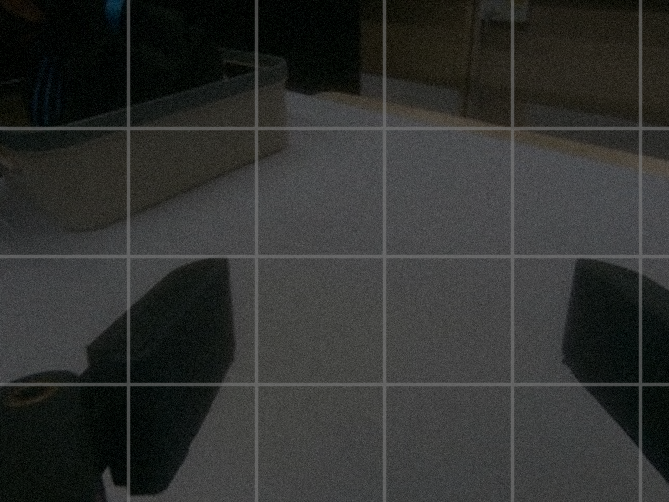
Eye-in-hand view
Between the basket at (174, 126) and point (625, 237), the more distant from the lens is the basket at (174, 126).
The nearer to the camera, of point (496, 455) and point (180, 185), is point (496, 455).
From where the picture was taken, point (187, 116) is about 39.5 cm away.
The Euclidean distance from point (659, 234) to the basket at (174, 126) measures 39.4 cm.
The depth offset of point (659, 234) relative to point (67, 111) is -6.2 cm.
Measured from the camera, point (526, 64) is 169.2 cm away.
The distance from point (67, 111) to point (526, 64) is 172.4 cm.
